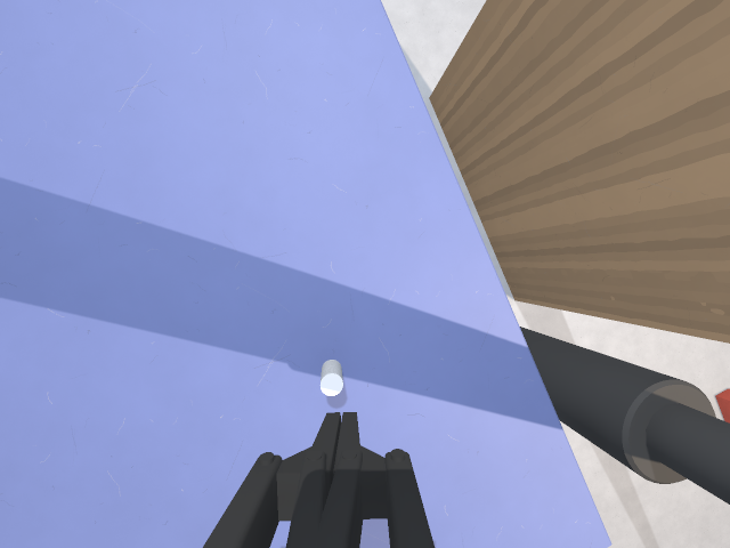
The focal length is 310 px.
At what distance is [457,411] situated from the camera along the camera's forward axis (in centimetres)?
25.9

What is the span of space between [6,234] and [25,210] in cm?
2.1

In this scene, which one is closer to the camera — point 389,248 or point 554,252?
point 389,248

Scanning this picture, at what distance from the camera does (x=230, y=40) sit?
0.757 ft

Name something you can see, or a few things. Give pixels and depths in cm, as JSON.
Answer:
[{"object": "cap", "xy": [331, 378], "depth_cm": 21.5}]

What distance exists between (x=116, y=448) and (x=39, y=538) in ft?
0.275

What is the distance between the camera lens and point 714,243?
0.415 meters

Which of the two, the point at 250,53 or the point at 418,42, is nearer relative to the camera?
the point at 250,53

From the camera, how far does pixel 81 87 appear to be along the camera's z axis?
22.1 centimetres

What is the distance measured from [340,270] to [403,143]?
11.3cm

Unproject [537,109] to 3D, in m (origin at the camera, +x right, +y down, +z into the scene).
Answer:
(0.326, -0.311, 0.584)

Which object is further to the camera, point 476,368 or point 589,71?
point 589,71

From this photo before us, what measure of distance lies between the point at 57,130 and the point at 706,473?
515 mm

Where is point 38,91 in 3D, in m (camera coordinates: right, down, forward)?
(-0.230, -0.128, 0.218)

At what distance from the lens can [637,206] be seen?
489 mm

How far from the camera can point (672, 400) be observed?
258 millimetres

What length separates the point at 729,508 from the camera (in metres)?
1.092

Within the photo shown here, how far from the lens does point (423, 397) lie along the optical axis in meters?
0.256
